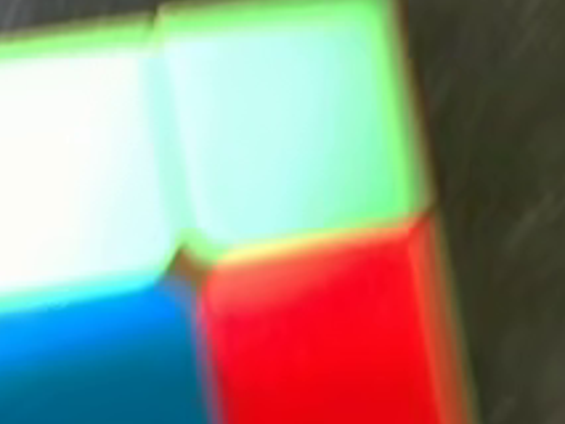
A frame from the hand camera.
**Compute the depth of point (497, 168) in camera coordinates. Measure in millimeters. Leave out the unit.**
143

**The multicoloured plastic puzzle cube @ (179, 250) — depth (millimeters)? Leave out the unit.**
88

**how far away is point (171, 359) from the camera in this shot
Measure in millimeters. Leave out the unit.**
88

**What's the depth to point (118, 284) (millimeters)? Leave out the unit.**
87

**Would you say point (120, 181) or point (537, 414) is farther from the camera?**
point (537, 414)

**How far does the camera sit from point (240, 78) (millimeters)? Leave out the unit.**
89

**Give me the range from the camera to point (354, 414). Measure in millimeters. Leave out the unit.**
90

